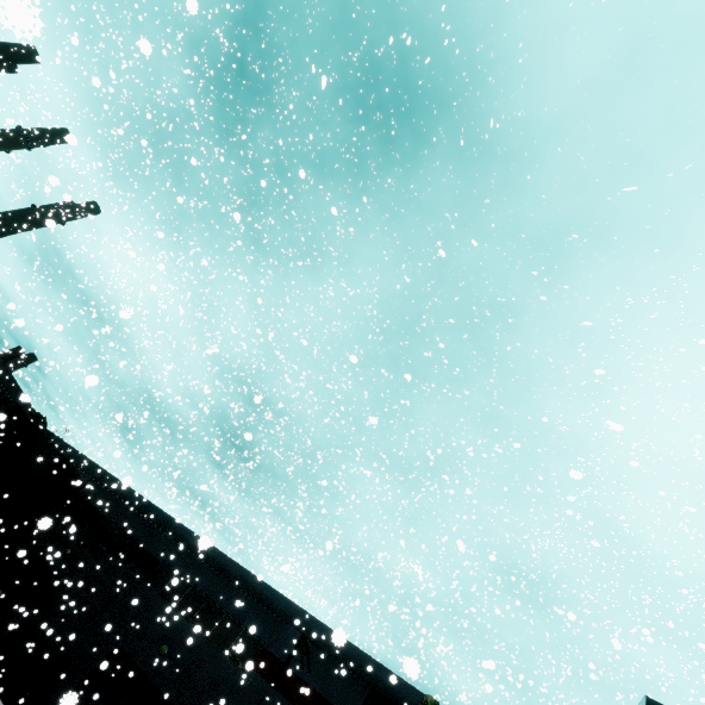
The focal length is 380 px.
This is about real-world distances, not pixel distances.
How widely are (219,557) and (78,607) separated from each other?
8255 millimetres

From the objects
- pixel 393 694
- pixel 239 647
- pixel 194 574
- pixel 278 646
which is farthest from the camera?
pixel 194 574

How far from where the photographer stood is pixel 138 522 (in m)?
27.0

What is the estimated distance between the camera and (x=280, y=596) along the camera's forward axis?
2174cm

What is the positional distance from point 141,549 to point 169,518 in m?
2.40

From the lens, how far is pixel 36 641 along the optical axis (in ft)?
68.3

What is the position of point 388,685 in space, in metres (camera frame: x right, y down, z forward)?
(1.69, 15.66, 17.92)

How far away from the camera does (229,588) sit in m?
22.5

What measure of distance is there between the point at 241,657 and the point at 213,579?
4.83m

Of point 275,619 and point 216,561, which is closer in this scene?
point 275,619

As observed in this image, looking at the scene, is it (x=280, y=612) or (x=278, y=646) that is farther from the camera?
(x=280, y=612)

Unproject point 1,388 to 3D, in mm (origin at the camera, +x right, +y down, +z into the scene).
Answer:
(-31377, 3331, 33451)

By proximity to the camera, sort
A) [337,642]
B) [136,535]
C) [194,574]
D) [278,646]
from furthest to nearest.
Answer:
[136,535] > [194,574] > [278,646] > [337,642]

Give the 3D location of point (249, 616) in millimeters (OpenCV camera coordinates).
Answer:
(-5760, 14751, 21134)

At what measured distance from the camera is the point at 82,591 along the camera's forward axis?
907 inches

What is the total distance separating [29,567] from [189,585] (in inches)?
466

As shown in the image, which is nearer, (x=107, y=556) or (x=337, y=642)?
(x=337, y=642)

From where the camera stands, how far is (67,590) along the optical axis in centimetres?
2317

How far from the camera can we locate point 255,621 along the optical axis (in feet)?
68.6

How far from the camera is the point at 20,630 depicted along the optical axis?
2134cm

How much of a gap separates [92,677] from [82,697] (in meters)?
0.81

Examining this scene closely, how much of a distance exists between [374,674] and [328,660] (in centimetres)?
242

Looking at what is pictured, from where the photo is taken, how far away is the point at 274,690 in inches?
718
